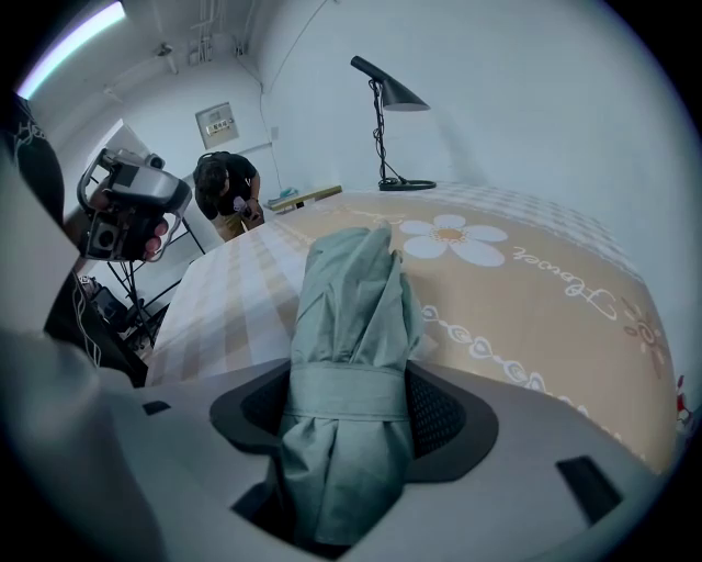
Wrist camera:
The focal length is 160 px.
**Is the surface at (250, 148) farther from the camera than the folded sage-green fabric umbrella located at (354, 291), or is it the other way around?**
surface at (250, 148)

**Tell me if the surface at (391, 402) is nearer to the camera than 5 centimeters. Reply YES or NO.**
NO

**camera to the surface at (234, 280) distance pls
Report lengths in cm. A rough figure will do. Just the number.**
27

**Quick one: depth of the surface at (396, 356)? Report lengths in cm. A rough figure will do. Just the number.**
9

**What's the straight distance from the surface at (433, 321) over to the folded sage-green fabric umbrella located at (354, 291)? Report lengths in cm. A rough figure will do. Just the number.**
8

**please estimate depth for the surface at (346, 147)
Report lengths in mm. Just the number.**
1015

